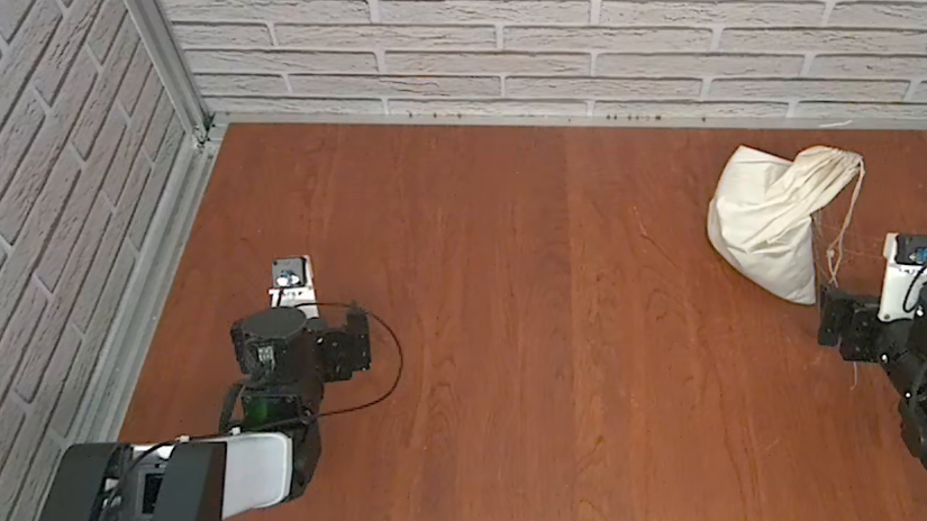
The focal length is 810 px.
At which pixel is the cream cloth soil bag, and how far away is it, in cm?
(761, 218), 96.1 cm
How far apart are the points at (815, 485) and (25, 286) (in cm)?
87.3
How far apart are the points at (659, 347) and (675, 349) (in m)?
0.021
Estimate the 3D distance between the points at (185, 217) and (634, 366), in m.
0.654
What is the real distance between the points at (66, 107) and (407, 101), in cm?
45.6
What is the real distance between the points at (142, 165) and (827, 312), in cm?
90.4
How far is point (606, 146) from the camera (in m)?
1.207
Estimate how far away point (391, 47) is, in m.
1.164
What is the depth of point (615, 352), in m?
0.988
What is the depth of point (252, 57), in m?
1.182
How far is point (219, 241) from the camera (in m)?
1.091
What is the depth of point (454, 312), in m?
1.018
